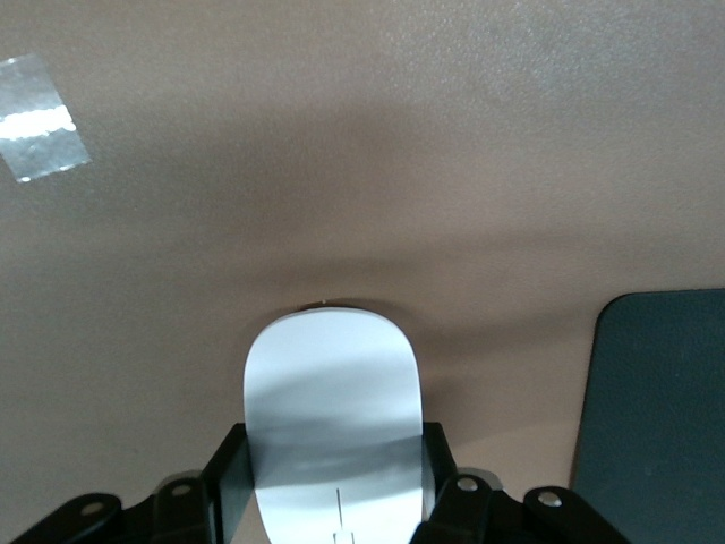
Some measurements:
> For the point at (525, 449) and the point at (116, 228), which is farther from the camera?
My answer is the point at (525, 449).
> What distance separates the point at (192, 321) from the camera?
148 millimetres from the camera.
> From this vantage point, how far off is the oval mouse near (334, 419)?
Looks like 147 millimetres.
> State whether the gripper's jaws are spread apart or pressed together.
Spread apart
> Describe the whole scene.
A white computer mouse sits between the black jaws of a gripper over a plain brownish-beige surface. A dark, round-cornered flat item lies at the right, and a shiny piece of what looks like clear tape is at the upper left.
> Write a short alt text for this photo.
White computer mouse between black gripper jaws
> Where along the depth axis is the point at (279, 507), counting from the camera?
Roughly 154 millimetres from the viewpoint.
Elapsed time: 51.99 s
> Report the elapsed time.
The elapsed time is 51.99 s.
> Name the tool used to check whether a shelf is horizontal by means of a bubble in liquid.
A spirit level
